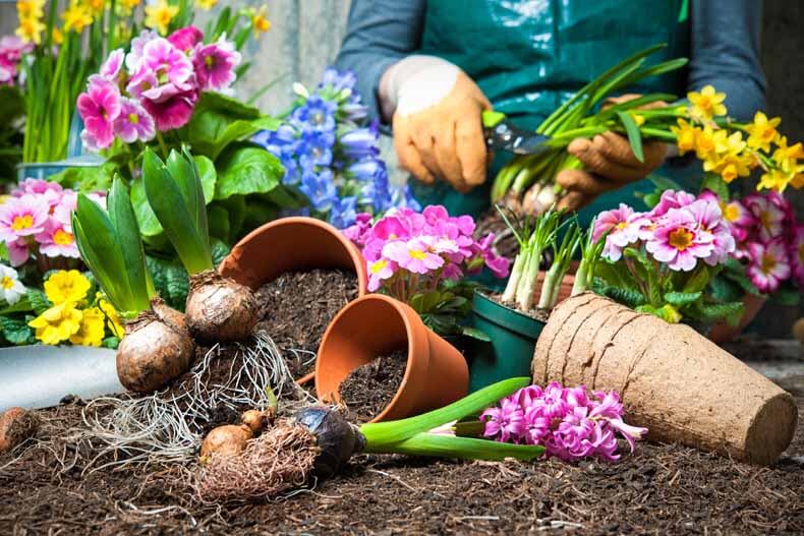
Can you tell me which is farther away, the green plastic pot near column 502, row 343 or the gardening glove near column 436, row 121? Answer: gardening glove
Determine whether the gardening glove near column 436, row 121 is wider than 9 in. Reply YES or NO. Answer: NO
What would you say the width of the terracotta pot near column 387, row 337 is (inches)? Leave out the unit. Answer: 3.7
